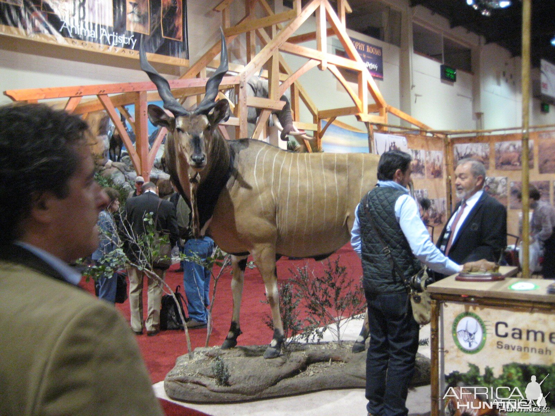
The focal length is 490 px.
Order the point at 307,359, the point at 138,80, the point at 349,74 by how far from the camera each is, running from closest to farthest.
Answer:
the point at 307,359 → the point at 138,80 → the point at 349,74

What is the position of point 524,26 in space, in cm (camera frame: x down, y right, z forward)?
(-95, 130, 260)

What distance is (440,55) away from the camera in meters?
19.1

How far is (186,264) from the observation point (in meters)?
5.74

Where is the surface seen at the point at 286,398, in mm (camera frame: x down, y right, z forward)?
(1459, 68, 3781)

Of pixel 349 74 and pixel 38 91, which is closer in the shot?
pixel 38 91

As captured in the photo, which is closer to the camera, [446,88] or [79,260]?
[79,260]

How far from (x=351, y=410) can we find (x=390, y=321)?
0.96 meters

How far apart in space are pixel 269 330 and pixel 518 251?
2.69 meters

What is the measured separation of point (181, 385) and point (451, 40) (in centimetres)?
1860

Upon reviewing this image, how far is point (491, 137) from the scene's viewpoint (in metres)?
5.96

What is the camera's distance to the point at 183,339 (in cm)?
523

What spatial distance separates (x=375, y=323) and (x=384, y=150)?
341 centimetres

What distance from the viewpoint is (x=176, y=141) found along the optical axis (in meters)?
3.74

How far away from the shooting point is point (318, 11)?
33.6ft

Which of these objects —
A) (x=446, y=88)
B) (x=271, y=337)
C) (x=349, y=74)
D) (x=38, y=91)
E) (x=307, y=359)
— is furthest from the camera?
(x=446, y=88)

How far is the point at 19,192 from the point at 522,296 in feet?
6.95

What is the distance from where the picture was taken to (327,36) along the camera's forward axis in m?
13.5

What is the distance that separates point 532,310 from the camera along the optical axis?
2246 millimetres

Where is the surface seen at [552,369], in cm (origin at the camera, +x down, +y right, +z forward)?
(71, 121, 219)

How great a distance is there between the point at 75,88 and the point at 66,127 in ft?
20.9

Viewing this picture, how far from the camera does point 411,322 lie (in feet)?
9.73

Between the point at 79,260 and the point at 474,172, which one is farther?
the point at 79,260
